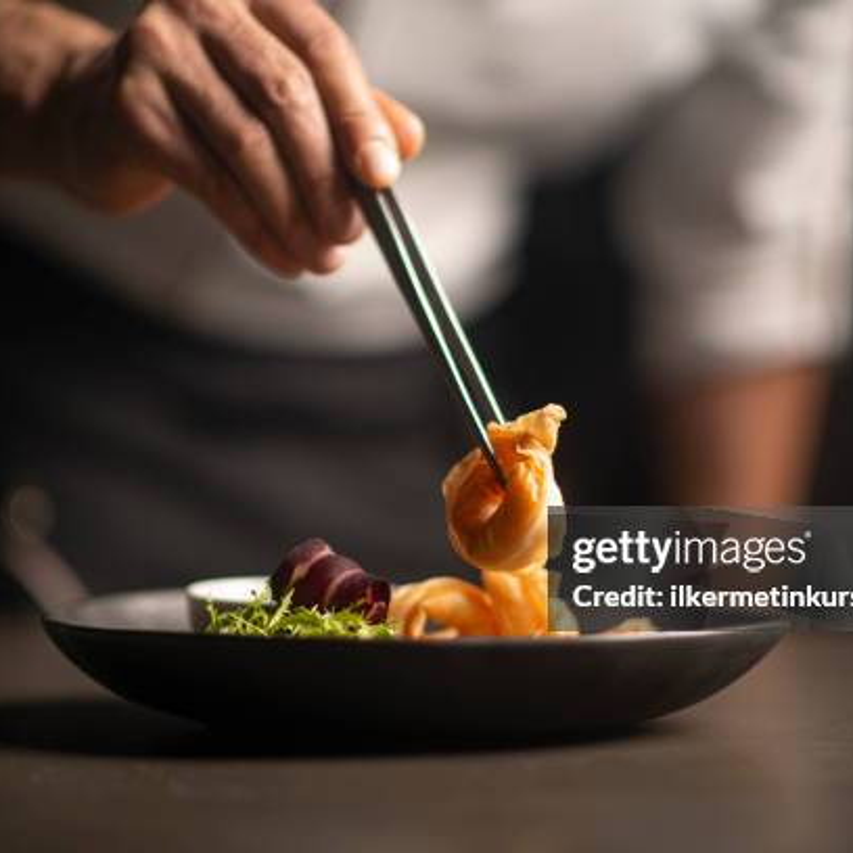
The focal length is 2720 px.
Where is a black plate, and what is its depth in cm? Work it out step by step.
Pixel: (402, 672)
Edge pixels: (51, 634), (759, 659)
Size in the image = √((759 − 51)² + (659 − 634)²) = 708 px
True size ≈ 22.8 cm
Depth = focal length × true size / size in the image = 2720 × 22.8 / 708 = 87.6 cm
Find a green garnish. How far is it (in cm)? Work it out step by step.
Pixel: (293, 621)
Edge pixels: (208, 613), (392, 628)
Size in the image = √((392 − 208)² + (628 − 613)²) = 185 px
True size ≈ 6.5 cm
Depth = focal length × true size / size in the image = 2720 × 6.5 / 185 = 95.6 cm
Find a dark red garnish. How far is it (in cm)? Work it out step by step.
Pixel: (329, 582)
Edge pixels: (281, 565), (387, 601)
Size in the image = √((387 − 281)² + (601 − 565)²) = 112 px
True size ≈ 4.0 cm
Depth = focal length × true size / size in the image = 2720 × 4.0 / 112 = 97.1 cm
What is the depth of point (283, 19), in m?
1.16
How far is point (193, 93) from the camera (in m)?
1.18
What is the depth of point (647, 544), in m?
1.03
